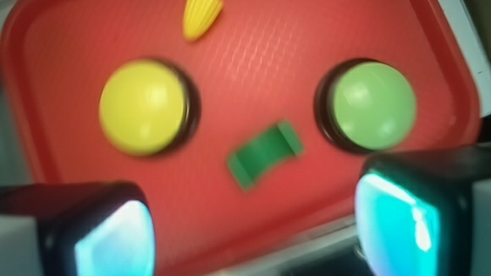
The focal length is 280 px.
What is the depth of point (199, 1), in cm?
24.2
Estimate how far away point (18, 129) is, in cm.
24.0
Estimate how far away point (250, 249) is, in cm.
23.3
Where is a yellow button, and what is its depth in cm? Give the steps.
Location: (144, 96)
Endpoints: (133, 154), (152, 60)
Size in the image = sqrt((152 - 133)**2 + (154 - 60)**2) = 96 px
Real size ~ 7.9 cm
Depth = focal length * real size / size in the image = 280 * 7.9 / 96 = 23.0 cm
